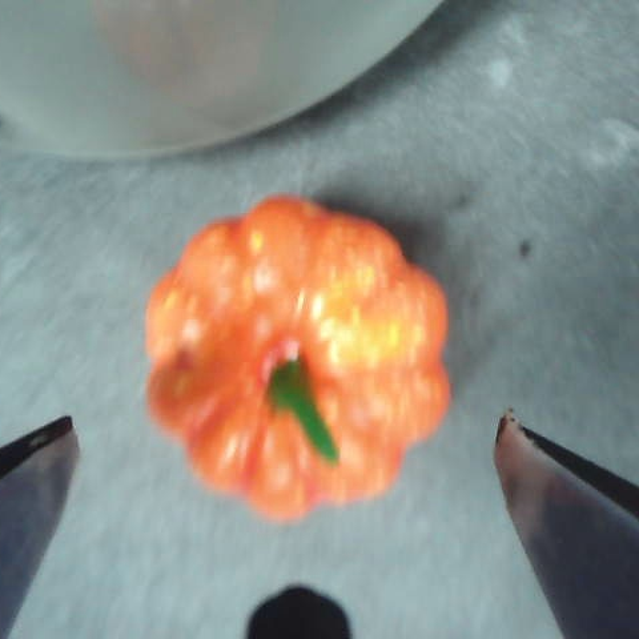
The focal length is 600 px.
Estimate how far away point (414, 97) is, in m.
0.196
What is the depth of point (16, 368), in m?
0.203
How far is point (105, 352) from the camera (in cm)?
20.1
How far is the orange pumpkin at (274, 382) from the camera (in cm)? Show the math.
True span ≈ 7.7 cm
Endpoints: (199, 476), (391, 237)
Span in the image = √((391 − 199)² + (476 − 237)²) = 307 px
Depth = focal length × true span / span in the image = 600 × 7.7 / 307 = 15.0 cm
